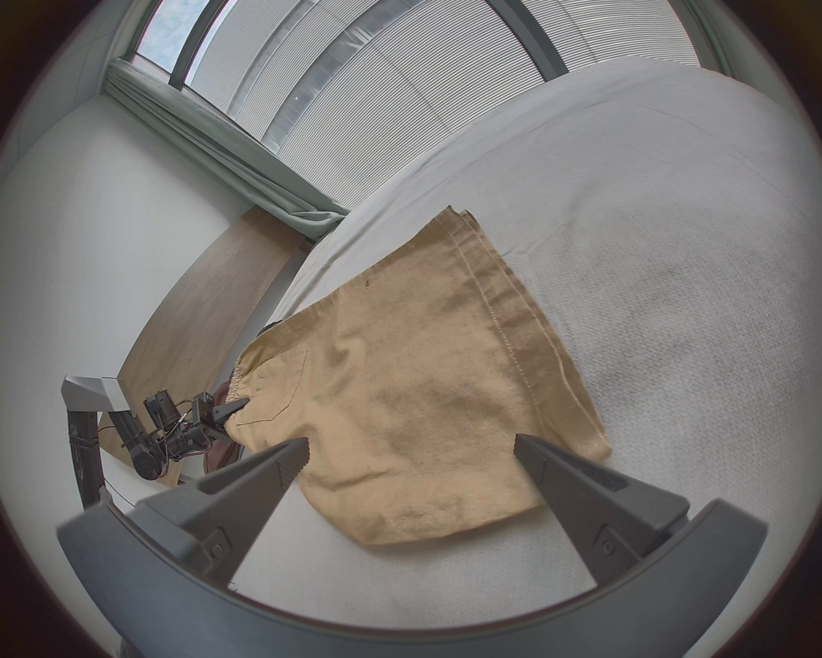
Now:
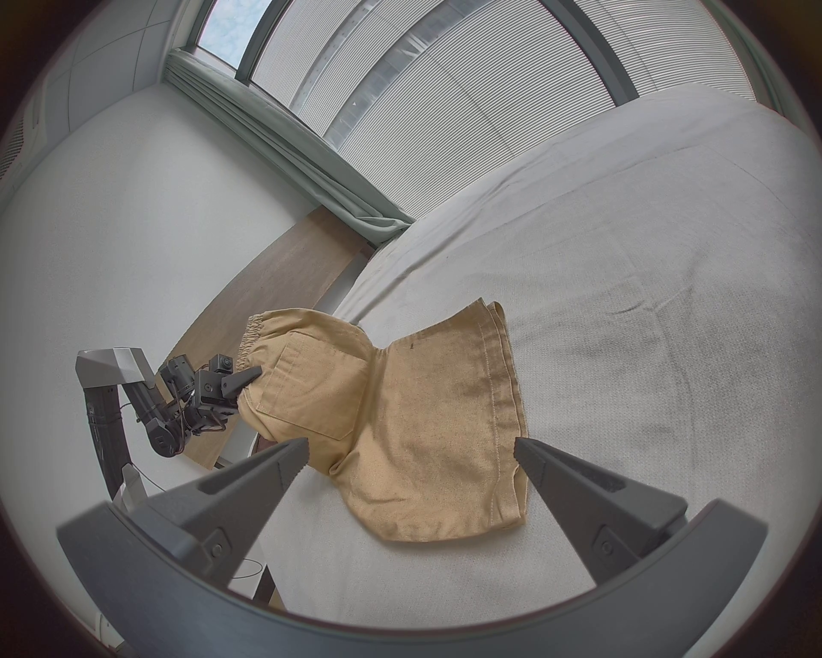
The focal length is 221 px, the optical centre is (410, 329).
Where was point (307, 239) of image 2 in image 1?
[242, 241]
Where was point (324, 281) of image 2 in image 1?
[263, 282]
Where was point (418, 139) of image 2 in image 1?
[347, 131]
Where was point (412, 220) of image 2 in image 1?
[347, 211]
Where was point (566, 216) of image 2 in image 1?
[463, 185]
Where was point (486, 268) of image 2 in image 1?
[389, 246]
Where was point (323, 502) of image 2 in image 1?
hidden
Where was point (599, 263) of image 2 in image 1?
[480, 221]
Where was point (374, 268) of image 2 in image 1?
[310, 263]
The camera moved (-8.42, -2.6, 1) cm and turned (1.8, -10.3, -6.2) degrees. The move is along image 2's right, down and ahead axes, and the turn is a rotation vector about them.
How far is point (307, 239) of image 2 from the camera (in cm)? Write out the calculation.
Match in image 1: (242, 241)
Lens distortion: too large to triangulate
Depth ≈ 113.7 cm
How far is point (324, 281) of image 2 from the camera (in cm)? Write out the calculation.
Match in image 1: (263, 282)
Lens distortion: too large to triangulate
Depth ≈ 114.7 cm
